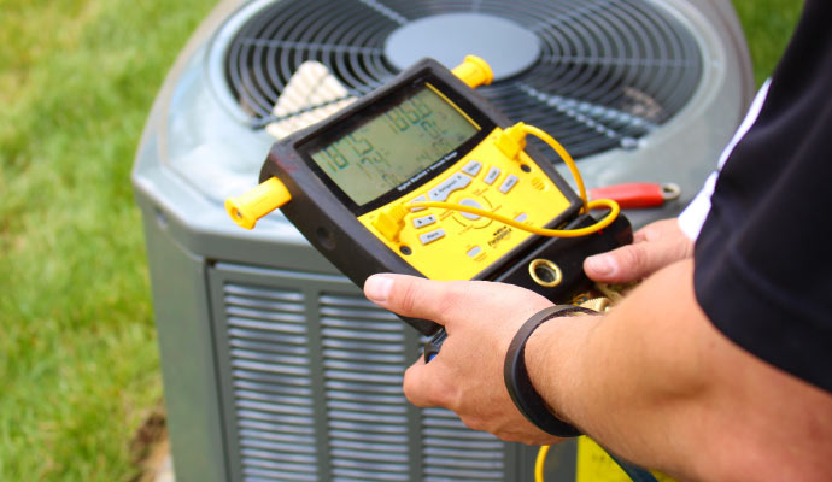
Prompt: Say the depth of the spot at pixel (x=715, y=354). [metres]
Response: Around 0.525 metres

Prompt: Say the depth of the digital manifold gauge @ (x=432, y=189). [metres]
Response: Around 0.728 metres

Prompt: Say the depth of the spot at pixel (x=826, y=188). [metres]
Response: Around 0.499 metres

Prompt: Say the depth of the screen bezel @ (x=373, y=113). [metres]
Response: Around 0.740 metres

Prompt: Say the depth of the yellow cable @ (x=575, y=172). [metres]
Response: Around 0.730 metres

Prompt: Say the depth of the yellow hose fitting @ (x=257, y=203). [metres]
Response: Around 0.673 metres

